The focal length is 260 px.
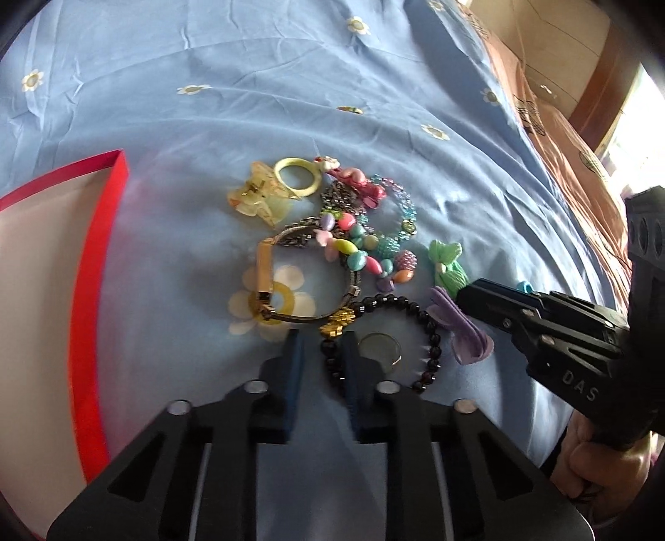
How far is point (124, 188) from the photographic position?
15.5cm

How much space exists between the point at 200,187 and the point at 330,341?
141 mm

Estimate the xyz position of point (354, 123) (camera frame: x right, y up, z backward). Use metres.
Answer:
(0.036, 0.156, -0.233)

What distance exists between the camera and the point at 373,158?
206 mm

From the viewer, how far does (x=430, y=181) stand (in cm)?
21.4

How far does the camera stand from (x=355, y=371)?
0.293 ft

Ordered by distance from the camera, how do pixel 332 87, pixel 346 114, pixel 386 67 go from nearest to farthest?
pixel 346 114 → pixel 332 87 → pixel 386 67

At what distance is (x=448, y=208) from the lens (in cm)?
20.6

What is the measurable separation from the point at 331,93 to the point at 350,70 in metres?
0.111

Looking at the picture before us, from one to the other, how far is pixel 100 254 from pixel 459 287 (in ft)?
0.733

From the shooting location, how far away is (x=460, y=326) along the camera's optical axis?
0.123 meters

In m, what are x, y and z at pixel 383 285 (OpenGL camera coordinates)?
(0.036, -0.007, -0.146)

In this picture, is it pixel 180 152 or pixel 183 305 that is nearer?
pixel 183 305

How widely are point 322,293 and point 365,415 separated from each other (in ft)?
0.267

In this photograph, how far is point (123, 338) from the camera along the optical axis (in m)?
0.102

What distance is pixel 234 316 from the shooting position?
12.5 cm

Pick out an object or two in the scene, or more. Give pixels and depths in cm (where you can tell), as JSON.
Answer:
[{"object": "gold watch", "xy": [266, 271], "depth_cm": 12.5}, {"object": "yellow clip", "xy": [258, 197], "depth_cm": 14.5}, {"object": "orange blanket", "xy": [552, 124]}, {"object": "black bead bracelet", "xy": [432, 337]}, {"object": "red-rimmed box", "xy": [89, 291]}, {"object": "ring", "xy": [379, 347]}]

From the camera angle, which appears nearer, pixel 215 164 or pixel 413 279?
pixel 413 279
